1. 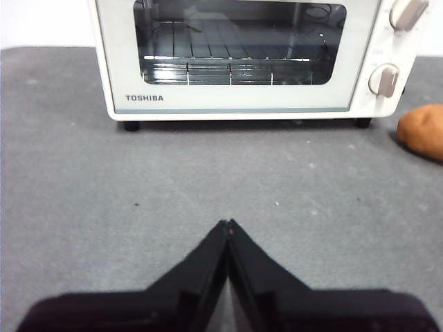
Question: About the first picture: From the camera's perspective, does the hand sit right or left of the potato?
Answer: left

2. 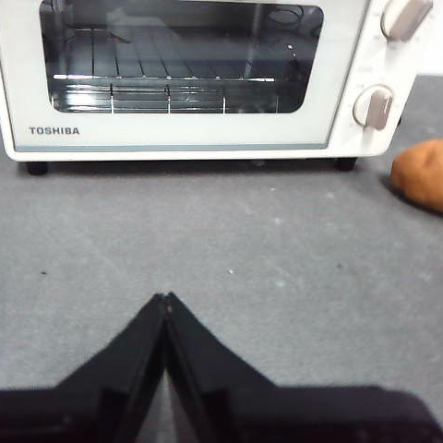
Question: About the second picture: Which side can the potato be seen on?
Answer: right

